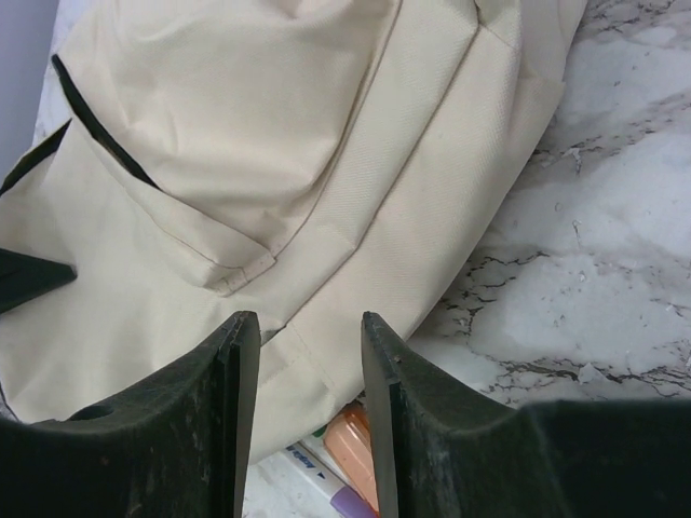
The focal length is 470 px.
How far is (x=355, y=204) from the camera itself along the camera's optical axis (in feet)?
0.709

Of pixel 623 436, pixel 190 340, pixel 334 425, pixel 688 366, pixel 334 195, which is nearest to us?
pixel 623 436

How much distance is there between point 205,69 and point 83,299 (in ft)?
0.695

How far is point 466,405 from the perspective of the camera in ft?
0.246

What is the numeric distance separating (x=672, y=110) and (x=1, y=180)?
0.796 meters

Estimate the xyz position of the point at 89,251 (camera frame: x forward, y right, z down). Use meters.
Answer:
(0.345, -0.194, -0.005)

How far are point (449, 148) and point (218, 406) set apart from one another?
128 millimetres

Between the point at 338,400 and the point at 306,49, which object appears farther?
the point at 338,400

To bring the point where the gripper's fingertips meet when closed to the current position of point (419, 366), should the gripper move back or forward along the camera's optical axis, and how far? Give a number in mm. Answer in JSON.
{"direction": "back", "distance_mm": 51}

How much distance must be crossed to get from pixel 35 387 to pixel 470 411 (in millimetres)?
364

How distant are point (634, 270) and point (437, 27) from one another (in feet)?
0.390

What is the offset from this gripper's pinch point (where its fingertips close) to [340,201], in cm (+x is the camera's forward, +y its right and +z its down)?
(7.1, 0.9, -4.7)

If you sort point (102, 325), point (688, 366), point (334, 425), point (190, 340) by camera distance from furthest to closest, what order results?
1. point (102, 325)
2. point (190, 340)
3. point (334, 425)
4. point (688, 366)

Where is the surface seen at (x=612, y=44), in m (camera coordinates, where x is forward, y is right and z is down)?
(0.197, 0.110, -0.088)

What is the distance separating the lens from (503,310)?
21.2 centimetres

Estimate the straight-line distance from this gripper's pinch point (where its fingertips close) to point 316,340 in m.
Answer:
0.089

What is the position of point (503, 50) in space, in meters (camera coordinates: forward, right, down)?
(0.156, 0.052, -0.069)

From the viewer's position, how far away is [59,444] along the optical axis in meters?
0.043

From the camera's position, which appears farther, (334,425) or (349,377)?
(334,425)

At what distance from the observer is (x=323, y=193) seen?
0.225 metres

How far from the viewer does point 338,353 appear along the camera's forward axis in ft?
0.756

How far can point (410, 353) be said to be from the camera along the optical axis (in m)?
0.106

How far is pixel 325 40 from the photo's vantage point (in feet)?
0.613

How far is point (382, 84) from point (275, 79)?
0.155 feet

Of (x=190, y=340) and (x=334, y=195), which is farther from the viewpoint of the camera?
(x=190, y=340)

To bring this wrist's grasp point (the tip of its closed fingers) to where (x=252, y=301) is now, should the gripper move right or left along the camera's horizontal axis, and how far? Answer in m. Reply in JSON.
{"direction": "left", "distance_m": 0.038}

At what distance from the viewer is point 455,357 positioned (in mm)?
224
